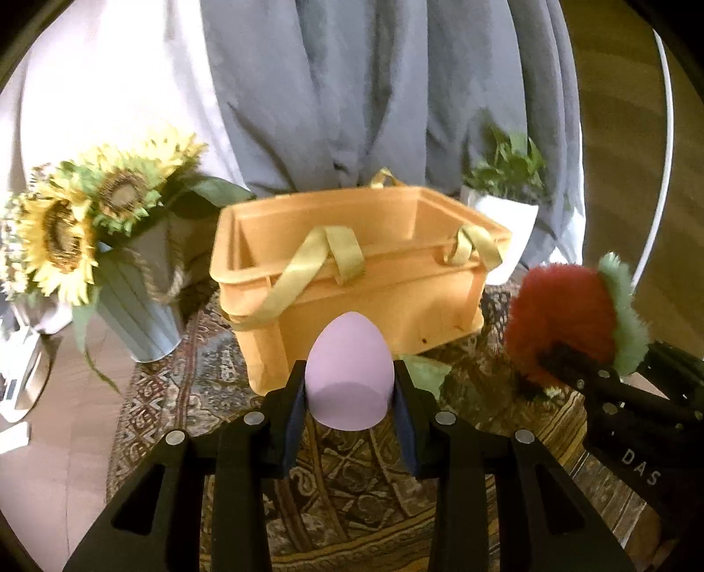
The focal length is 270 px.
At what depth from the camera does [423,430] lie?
0.237 ft

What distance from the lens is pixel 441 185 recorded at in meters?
0.53

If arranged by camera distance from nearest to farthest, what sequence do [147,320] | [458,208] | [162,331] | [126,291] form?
[126,291]
[147,320]
[162,331]
[458,208]

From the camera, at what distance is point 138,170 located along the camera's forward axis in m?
0.15

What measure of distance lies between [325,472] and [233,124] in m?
0.49

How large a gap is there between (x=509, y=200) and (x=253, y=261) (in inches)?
15.01

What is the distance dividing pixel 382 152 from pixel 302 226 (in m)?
0.18

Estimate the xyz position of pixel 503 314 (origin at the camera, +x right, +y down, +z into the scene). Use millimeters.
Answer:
(229, 23, 358)

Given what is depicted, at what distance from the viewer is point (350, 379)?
3.73 inches

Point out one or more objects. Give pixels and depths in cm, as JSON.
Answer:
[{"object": "orange crate", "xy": [355, 284], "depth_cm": 20.7}, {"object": "pink egg-shaped sponge", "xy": [348, 374], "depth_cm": 9.6}, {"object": "plush", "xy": [568, 317], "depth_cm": 10.2}]

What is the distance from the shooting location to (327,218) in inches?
13.78

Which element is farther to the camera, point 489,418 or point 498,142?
point 498,142

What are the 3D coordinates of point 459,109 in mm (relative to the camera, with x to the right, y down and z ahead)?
(197, -340, 370)

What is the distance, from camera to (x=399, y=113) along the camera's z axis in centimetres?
32.8

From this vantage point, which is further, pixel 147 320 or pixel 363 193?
pixel 363 193

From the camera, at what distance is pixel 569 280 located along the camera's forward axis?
0.11 meters

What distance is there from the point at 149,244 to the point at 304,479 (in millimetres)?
260

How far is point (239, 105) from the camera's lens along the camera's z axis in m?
0.32
